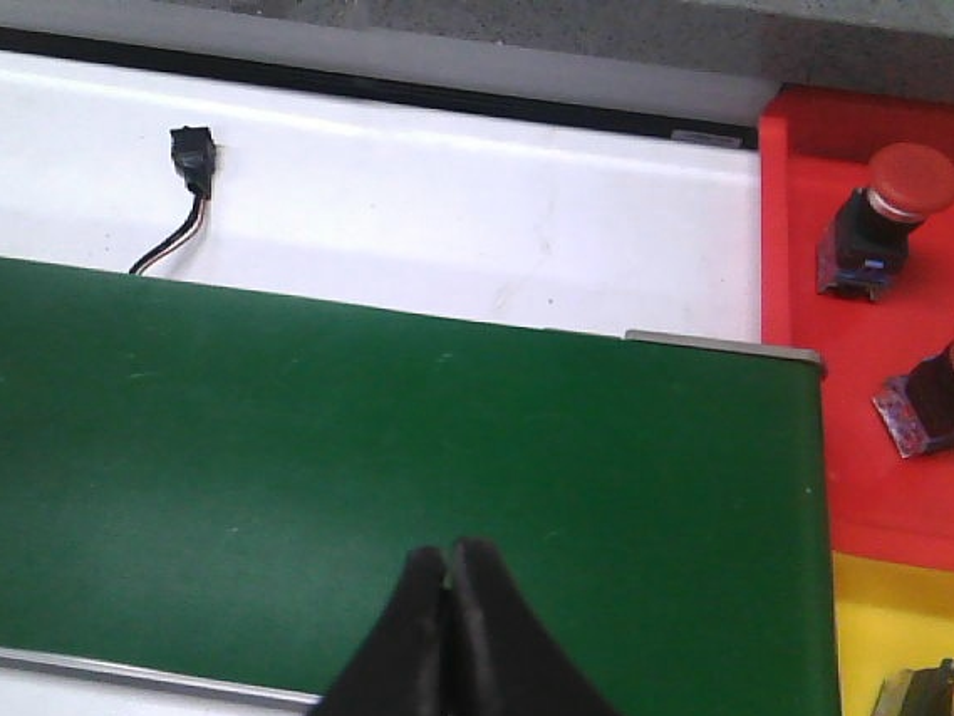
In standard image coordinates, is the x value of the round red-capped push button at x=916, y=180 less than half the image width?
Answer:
no
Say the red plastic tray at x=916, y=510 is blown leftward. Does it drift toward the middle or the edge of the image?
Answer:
the middle
